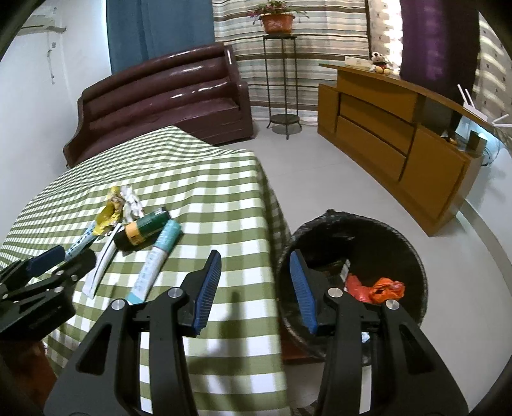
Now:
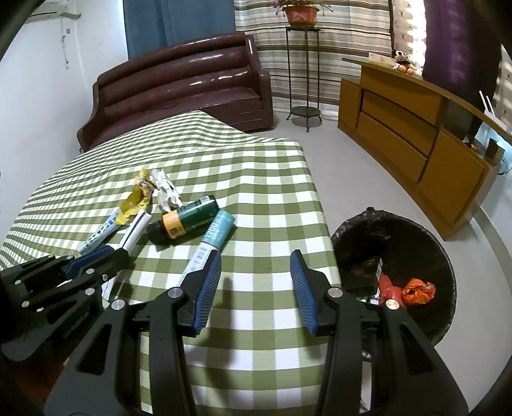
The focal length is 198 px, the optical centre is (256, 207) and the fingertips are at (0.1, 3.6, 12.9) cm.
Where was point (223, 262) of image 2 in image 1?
[170, 263]
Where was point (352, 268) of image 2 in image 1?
[319, 269]
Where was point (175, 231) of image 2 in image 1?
[135, 238]
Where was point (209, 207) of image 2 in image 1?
[161, 217]
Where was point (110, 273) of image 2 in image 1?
[79, 274]
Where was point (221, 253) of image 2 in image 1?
[170, 255]
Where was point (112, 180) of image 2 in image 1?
[91, 196]
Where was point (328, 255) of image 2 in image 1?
[262, 256]
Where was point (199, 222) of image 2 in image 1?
[154, 230]
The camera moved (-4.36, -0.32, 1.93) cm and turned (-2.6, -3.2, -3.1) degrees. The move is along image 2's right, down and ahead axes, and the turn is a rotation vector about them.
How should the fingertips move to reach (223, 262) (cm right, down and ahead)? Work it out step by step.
Same point in image 1: (170, 263)
Lens distortion: too large to triangulate
Estimated depth ≈ 14.3 cm
Right of the camera ≈ -2.5 cm
Down from the camera ≈ 4.1 cm
From the fingertips = (right, down, depth) − fingertips = (-2.5, 4.1, 14.3) − (0.1, 3.6, 12.9) = (-2.6, 0.5, 1.4) cm
Is that point where the fingertips would close? maybe
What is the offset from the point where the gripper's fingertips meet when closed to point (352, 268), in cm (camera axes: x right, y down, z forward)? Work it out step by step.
Same point in image 1: (319, 269)
Lens distortion: too large to triangulate
Estimated depth ≈ 28.9 cm
Right of the camera ≈ 16.0 cm
Down from the camera ≈ 10.1 cm
From the fingertips = (right, down, depth) − fingertips = (16.0, 10.1, 28.9) − (0.1, 3.6, 12.9) = (15.9, 6.5, 16.0) cm
Is that point where the fingertips would close? no
